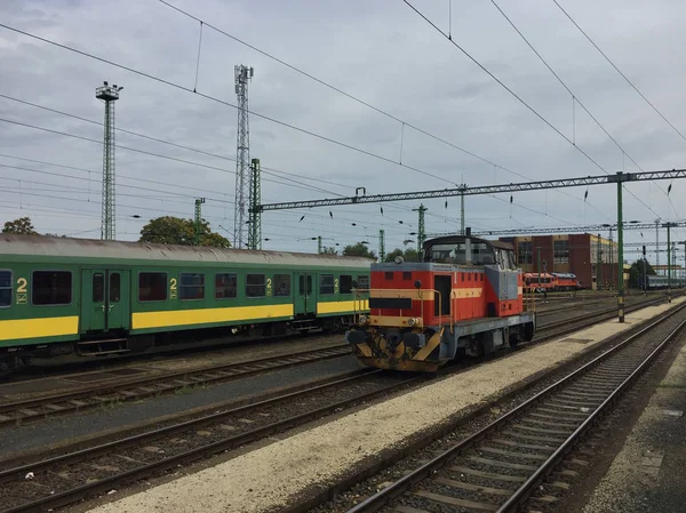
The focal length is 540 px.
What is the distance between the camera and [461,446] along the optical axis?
7164 mm

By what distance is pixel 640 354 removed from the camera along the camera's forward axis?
1645cm

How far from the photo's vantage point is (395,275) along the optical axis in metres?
12.9

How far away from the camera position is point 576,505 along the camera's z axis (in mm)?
5594

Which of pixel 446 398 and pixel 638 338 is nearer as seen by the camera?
pixel 446 398

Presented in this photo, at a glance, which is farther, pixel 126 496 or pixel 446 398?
pixel 446 398

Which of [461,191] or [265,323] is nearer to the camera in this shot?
[265,323]

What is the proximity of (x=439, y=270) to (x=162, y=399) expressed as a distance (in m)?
6.69

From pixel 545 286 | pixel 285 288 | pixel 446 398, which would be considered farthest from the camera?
pixel 545 286

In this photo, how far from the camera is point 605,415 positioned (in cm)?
935

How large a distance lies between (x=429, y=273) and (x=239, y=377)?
508 centimetres

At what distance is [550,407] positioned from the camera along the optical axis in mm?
9797

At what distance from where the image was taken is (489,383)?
1139 centimetres

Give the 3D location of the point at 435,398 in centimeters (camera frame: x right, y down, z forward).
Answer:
(171, 263, 994)

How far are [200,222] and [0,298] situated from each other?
34931 millimetres

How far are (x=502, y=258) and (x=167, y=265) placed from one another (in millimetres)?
9691

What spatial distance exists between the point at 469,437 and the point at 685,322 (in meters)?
25.3

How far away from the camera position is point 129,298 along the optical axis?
47.1ft

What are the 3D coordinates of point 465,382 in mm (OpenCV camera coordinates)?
(2629, 2690, 11453)

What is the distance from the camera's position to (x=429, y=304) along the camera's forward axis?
12258mm

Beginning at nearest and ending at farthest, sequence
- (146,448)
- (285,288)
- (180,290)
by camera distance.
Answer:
1. (146,448)
2. (180,290)
3. (285,288)

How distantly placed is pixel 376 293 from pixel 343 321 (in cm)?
986

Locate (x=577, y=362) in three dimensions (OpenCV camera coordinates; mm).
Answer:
(6534, 2957, 14891)
